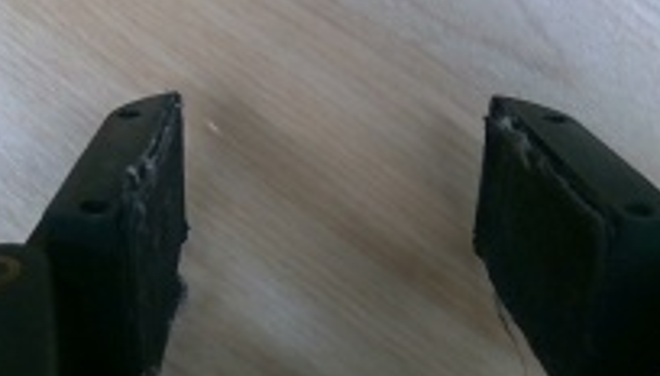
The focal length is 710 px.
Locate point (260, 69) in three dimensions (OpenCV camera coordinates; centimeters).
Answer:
(-1.1, -1.9, 11.0)

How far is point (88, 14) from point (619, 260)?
0.270ft

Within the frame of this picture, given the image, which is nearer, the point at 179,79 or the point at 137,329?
the point at 137,329

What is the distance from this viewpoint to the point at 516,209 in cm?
8.7

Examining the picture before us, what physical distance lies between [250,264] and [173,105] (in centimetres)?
3.4

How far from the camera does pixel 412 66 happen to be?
11.2cm

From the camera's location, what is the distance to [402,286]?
11.5cm

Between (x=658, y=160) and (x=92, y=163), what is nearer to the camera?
(x=92, y=163)

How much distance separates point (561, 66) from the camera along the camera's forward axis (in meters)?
0.114

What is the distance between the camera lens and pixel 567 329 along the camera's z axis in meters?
0.078

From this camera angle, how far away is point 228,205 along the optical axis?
0.112m

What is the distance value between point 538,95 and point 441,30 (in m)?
0.019

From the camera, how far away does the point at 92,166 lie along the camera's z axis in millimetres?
74

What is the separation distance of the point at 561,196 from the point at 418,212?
1.53 inches

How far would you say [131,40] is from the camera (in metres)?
0.108

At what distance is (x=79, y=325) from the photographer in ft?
0.228

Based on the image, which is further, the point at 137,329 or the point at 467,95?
the point at 467,95

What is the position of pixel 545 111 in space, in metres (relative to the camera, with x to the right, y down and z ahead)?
(0.026, -0.010, 0.089)

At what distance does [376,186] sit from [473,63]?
0.082 ft

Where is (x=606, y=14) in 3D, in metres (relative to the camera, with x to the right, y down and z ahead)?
(0.044, -0.028, 0.114)
